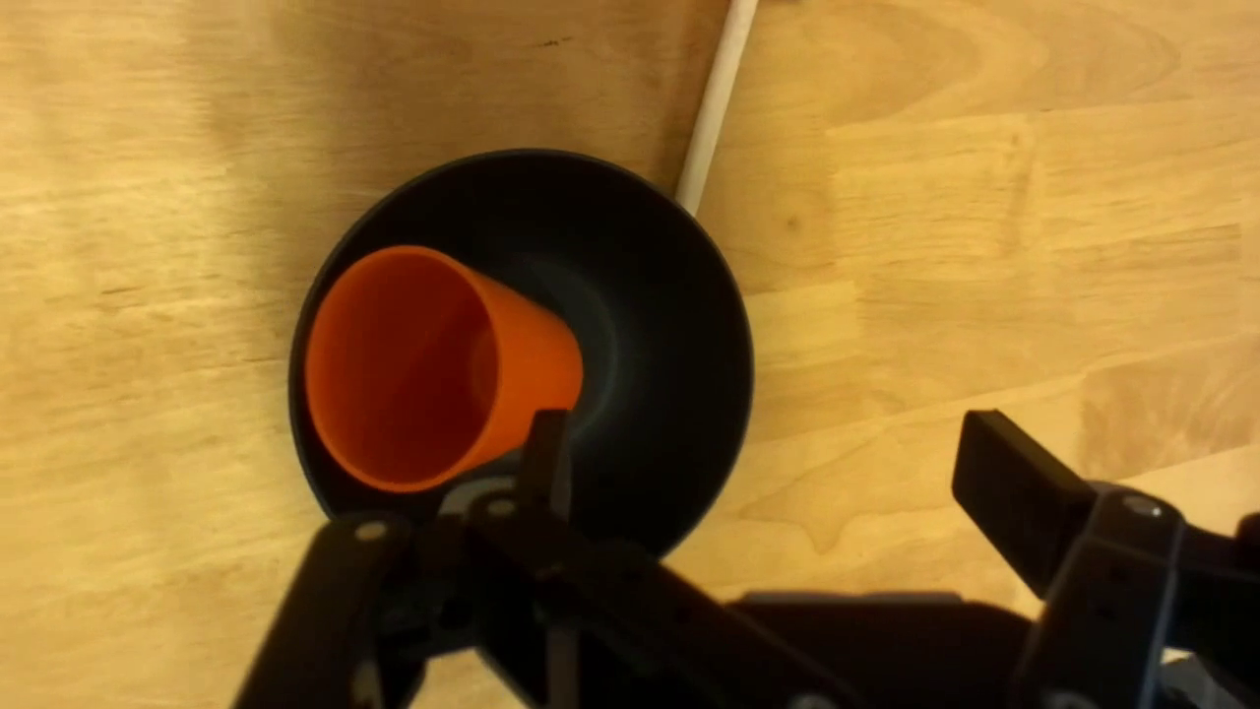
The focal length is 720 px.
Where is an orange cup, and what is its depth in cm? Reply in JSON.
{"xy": [444, 355], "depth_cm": 30.9}
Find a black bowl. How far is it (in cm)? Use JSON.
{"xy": [557, 223], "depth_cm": 30.3}
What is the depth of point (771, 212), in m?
0.355
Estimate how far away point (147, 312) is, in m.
0.278
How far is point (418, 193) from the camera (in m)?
0.247
